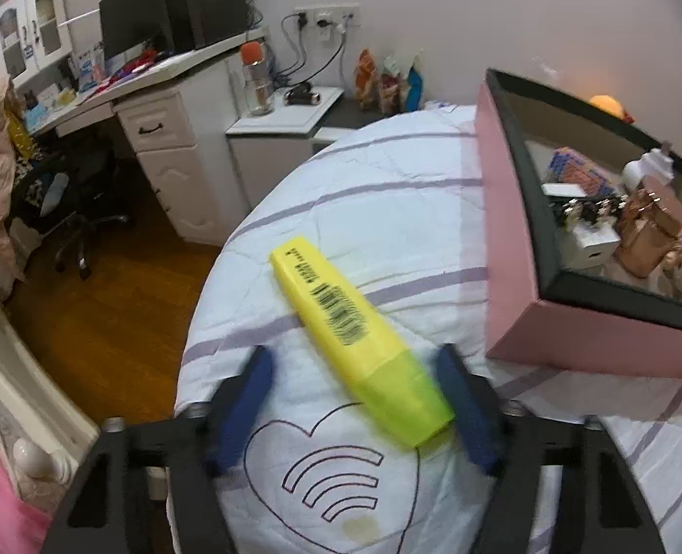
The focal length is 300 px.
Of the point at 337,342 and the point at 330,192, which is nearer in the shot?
the point at 337,342

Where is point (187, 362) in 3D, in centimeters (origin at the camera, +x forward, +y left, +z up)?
(11.9, 7.0, -3.9)

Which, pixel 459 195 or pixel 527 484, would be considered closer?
pixel 527 484

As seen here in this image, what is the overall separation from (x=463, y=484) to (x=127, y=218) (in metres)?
1.657

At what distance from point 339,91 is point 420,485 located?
1191 mm

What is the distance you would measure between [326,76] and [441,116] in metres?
0.972

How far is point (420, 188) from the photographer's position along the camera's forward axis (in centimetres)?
17.4

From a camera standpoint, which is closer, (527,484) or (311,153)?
(527,484)

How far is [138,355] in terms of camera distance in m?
0.878

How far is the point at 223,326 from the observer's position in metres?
0.126

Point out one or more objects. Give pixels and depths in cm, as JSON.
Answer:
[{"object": "white striped quilt", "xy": [397, 205], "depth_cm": 16.5}, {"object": "desk", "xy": [164, 98], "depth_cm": 60.8}, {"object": "wooden floor", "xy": [110, 322], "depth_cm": 96.4}, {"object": "box", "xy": [509, 224], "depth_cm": 11.5}, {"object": "yellow highlighter", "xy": [354, 336], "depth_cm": 10.7}]

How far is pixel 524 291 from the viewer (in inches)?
3.43

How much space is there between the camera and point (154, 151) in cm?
77.2

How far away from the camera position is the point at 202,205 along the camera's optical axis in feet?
3.151

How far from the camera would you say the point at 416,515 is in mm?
76

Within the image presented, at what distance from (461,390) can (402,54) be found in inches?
44.12

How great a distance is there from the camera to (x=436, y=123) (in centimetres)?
23.1

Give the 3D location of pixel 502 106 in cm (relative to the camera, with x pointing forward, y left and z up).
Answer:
(14.3, -9.9, 10.5)
